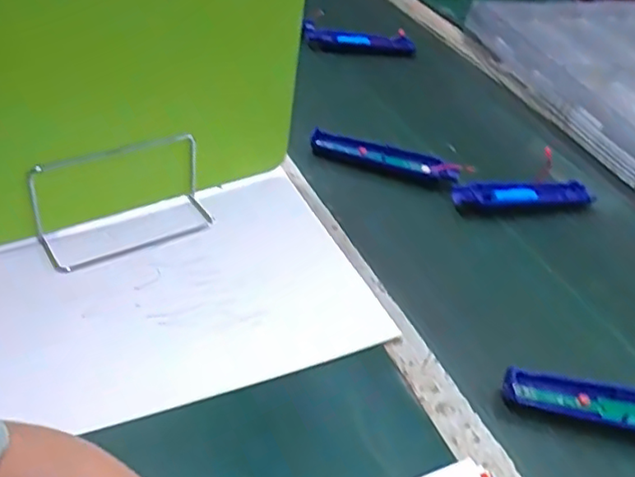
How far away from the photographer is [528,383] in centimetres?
49.9

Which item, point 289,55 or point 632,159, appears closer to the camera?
point 289,55

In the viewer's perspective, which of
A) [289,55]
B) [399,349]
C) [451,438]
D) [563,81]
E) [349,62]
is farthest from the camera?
[349,62]

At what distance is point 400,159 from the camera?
72.5 centimetres

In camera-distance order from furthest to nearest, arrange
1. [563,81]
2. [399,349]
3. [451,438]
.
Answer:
[563,81], [399,349], [451,438]

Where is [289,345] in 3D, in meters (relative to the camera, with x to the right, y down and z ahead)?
(-0.030, 0.117, 0.684)

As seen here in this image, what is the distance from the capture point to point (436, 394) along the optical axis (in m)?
0.488

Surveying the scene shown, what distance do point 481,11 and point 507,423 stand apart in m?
0.734

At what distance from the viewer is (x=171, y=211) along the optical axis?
2.016 ft

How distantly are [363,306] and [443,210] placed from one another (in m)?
0.140

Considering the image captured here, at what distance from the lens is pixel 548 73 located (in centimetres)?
89.4

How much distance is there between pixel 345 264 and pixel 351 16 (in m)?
0.525

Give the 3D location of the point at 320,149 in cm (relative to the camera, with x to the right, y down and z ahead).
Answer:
(0.3, -10.6, 74.9)

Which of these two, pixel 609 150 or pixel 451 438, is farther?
pixel 609 150

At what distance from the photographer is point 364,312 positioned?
712 mm

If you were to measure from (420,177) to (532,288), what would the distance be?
174 millimetres

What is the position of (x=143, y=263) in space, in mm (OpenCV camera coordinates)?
(-157, 23, 567)

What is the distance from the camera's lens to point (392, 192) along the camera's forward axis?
28.69 inches

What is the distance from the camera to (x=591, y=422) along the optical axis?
1.594 feet

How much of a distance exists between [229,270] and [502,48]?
0.598 m

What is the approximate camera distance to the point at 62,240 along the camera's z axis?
56.1 cm

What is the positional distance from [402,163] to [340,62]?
12.40 inches
